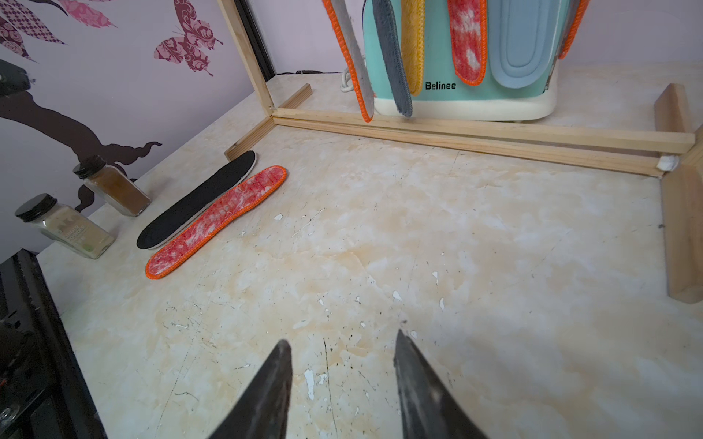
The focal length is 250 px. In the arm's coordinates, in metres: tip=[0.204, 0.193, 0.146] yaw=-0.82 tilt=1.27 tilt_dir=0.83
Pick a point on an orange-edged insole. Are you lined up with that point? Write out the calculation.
Orange-edged insole: at (245, 195)
Spot straight below the gripper: (389, 416)
Error right in the image ≈ -0.197 m
Error up in the image ≈ 0.270 m
Image right, in the arm's axes = (cos(yaw), sin(yaw)) = (cos(-0.82), sin(-0.82)) = (0.682, -0.731)
Image up, in the arm's axes = (-sin(yaw), cos(yaw)) = (0.731, 0.682)
Move = error right × image right + error up × image up = -0.197 × (0.682, -0.731) + 0.270 × (0.731, 0.682) = (0.063, 0.328) m
Target = tip + move = (0.204, 0.193) + (0.063, 0.328) = (0.267, 0.521) m
Length of the move = √(0.063² + 0.328²) = 0.334 m
Lined up (within 0.02 m)? 0.334 ≥ 0.02, so no
